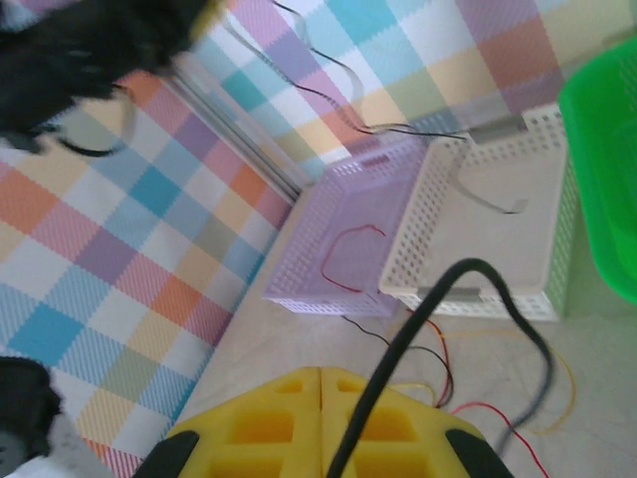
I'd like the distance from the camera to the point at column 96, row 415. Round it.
0.75 meters
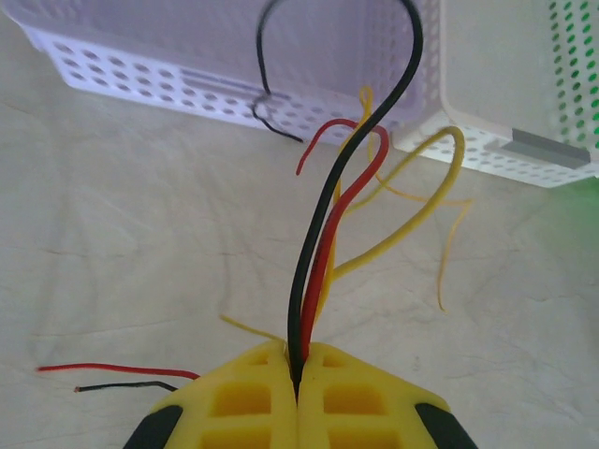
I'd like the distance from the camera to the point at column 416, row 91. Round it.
0.26 meters
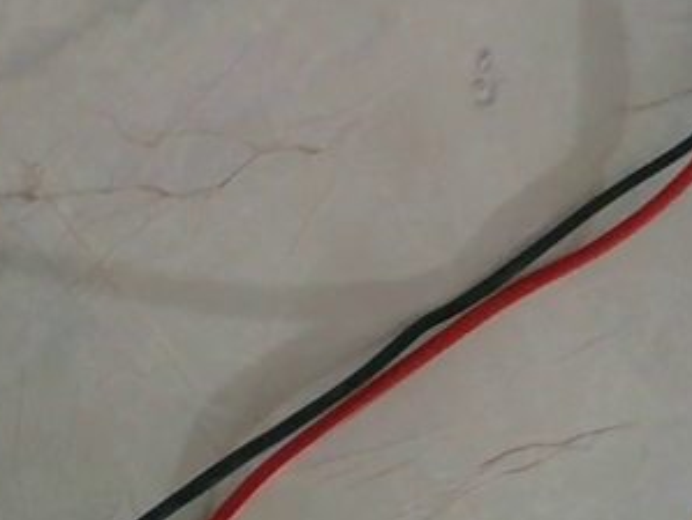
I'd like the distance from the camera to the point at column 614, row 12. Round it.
0.19 meters
